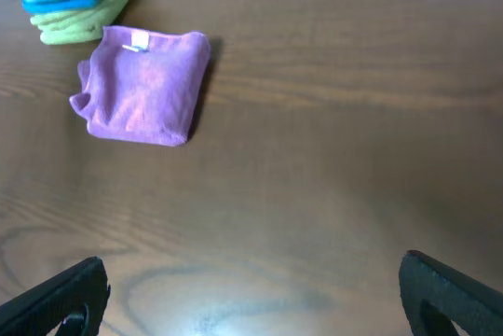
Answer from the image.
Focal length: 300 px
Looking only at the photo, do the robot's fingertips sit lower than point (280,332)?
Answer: no
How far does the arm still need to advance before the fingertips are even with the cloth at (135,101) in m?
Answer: 0.261
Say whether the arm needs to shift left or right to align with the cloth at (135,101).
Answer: left
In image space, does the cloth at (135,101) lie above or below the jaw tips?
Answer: above
